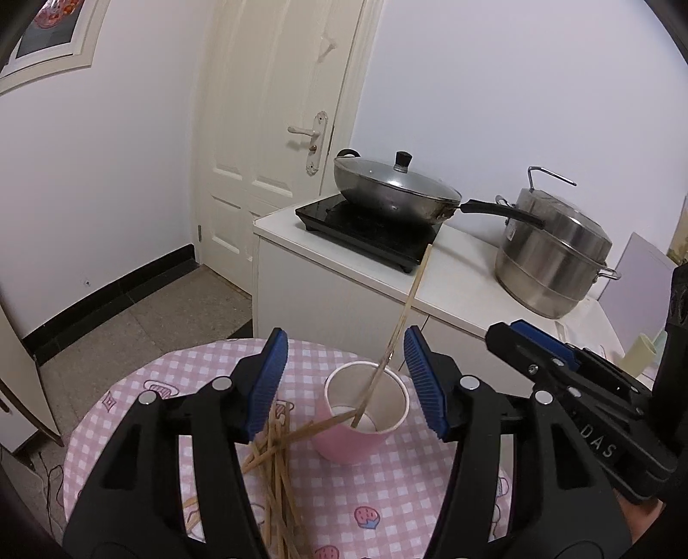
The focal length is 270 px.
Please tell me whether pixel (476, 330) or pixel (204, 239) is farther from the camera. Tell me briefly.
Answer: Given pixel (476, 330) and pixel (204, 239), the farther one from the lens is pixel (204, 239).
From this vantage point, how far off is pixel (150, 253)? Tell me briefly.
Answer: The estimated depth of pixel (150, 253) from the camera is 1295 mm.
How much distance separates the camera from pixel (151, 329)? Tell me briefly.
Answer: Looking through the camera, pixel (151, 329) is about 1059 mm away.
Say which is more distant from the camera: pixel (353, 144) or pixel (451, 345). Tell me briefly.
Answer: Of pixel (353, 144) and pixel (451, 345), the one with the larger depth is pixel (353, 144).
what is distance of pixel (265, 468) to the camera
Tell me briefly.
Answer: Seen from the camera, pixel (265, 468) lies at a depth of 209 mm.
